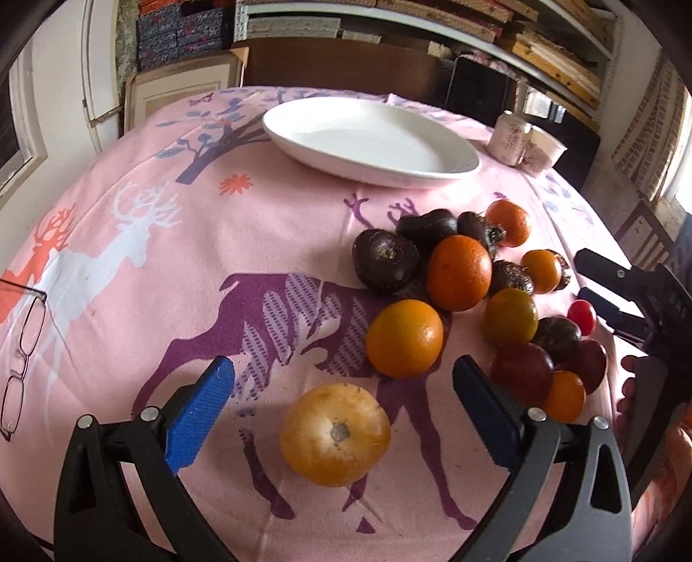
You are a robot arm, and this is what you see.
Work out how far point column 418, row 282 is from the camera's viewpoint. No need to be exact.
0.17 m

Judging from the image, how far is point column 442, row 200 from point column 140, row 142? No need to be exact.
0.41 m

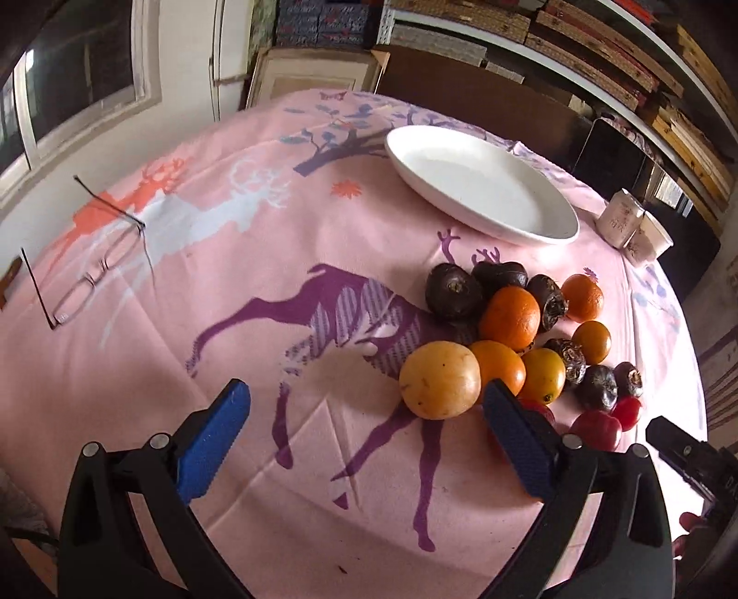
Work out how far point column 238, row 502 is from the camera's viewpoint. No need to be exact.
0.10 m

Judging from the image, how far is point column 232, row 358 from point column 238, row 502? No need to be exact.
0.08 m

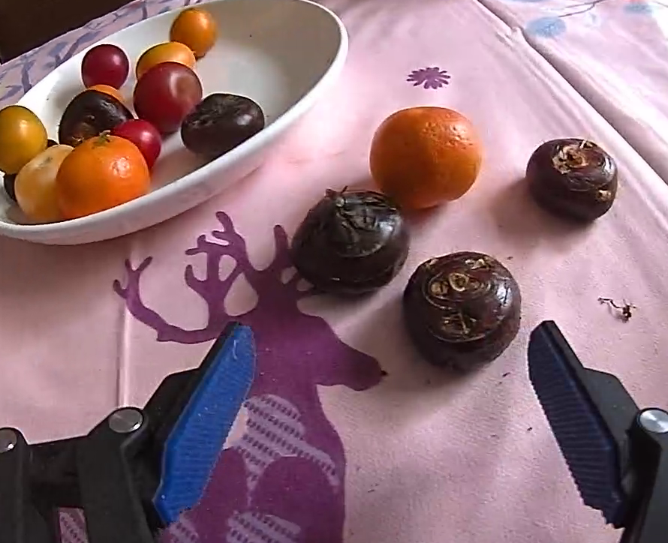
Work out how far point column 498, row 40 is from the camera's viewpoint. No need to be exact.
0.27 m

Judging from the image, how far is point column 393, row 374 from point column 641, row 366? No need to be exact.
0.09 m

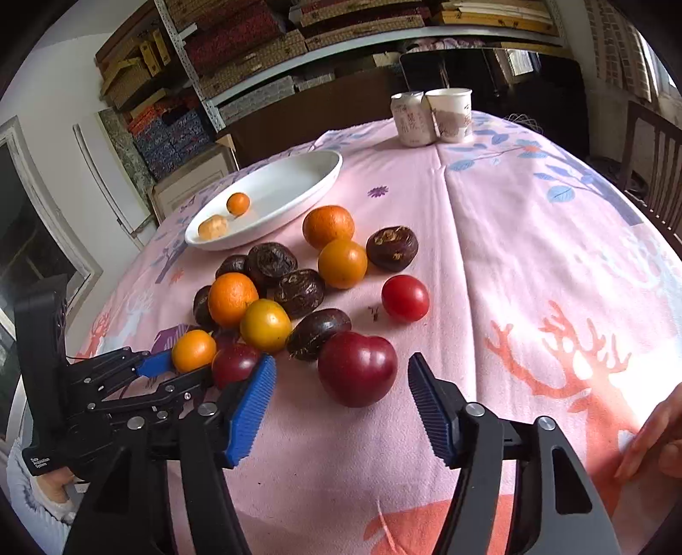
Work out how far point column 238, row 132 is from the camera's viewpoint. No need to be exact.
1.04 m

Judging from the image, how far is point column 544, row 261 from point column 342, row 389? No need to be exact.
0.17 m

